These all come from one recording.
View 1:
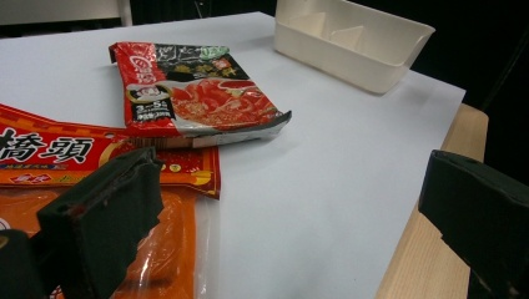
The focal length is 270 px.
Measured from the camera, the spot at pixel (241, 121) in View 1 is 24.2 cm away.
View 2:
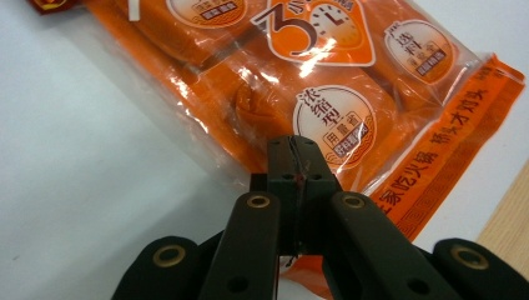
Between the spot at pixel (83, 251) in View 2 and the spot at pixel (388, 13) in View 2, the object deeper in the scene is the spot at pixel (388, 13) in View 2.
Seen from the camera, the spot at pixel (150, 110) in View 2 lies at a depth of 11.3 cm.
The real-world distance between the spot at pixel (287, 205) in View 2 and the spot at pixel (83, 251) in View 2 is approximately 7.5 cm.
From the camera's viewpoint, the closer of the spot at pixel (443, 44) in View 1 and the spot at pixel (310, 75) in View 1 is the spot at pixel (310, 75) in View 1.
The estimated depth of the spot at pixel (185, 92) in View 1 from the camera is 26.2 cm.
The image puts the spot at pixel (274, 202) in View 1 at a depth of 21.4 cm.
